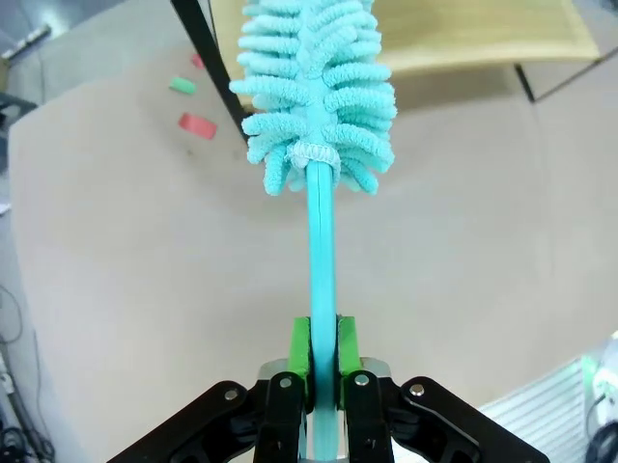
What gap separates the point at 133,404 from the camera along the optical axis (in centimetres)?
39.4

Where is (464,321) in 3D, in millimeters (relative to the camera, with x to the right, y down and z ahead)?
(192, 106, 407)

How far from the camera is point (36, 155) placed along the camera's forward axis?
1.301 ft

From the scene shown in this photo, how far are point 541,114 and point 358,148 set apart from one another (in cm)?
45.1

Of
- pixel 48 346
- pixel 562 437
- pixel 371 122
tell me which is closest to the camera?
pixel 371 122

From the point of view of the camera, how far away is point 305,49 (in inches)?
5.06

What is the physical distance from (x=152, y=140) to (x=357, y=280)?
0.31 meters

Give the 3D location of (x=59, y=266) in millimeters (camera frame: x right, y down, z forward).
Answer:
(-352, 40, 395)

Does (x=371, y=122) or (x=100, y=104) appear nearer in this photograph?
(x=371, y=122)

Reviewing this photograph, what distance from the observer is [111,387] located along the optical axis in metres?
0.39

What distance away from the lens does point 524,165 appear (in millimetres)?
415

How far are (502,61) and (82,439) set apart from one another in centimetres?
71.7

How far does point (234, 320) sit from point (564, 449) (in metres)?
0.80

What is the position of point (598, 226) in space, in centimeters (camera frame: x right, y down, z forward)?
(44.3, -1.8, 41.6)

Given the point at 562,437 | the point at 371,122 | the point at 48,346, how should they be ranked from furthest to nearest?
the point at 562,437 > the point at 48,346 > the point at 371,122

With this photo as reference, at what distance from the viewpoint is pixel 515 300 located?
0.41m

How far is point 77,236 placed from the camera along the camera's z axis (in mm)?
396

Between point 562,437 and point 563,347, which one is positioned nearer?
point 563,347

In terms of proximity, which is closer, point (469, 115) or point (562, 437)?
point (469, 115)

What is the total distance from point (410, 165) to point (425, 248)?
4.03 inches

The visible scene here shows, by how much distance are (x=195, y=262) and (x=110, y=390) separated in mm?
228

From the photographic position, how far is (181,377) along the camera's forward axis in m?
0.40

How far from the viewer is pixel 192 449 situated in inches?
3.33
